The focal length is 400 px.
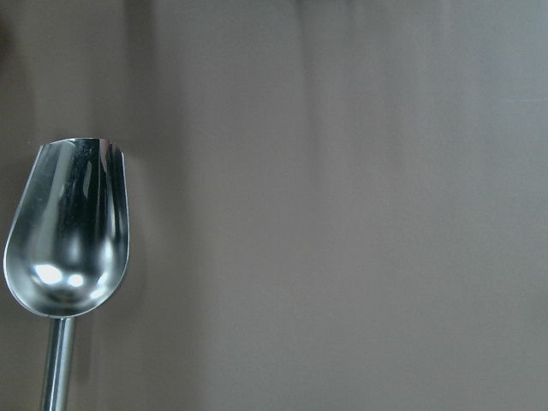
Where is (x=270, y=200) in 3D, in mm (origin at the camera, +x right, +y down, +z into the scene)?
(-4, -3, 348)

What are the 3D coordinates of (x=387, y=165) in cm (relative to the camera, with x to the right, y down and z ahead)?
(9.8, -3.4, 34.7)

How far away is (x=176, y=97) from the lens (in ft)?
1.131

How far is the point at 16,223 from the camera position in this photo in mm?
310

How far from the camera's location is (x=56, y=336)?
0.305 m

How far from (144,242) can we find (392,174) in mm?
226

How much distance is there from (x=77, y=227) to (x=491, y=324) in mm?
361

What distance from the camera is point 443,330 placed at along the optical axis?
0.351m

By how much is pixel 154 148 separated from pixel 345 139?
0.167 meters

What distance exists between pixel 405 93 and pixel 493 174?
10.5 centimetres

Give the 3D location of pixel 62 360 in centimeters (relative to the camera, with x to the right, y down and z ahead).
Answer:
(-16.2, 12.0, 30.2)

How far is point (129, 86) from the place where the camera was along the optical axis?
1.130ft

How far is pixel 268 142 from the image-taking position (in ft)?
1.135

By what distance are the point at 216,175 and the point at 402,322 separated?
21.0 cm

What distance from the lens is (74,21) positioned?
13.49 inches

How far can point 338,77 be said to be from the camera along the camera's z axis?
0.344 metres

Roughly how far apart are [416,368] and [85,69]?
393mm

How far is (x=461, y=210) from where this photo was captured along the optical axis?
1.141 feet
